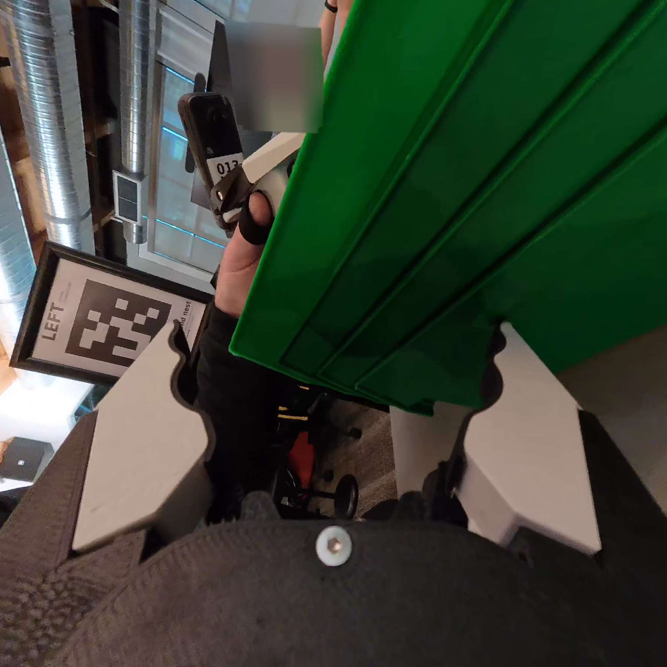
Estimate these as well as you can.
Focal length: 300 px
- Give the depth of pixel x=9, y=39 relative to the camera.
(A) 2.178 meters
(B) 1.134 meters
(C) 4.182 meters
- A
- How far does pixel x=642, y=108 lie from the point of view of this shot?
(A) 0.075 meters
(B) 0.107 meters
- A
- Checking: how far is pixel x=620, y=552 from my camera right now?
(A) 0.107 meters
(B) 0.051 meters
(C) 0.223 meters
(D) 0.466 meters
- B
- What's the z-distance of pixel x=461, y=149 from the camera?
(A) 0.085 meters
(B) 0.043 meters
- A
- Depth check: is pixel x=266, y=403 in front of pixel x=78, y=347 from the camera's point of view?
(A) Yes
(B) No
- A
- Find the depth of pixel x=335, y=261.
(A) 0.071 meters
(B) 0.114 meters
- B
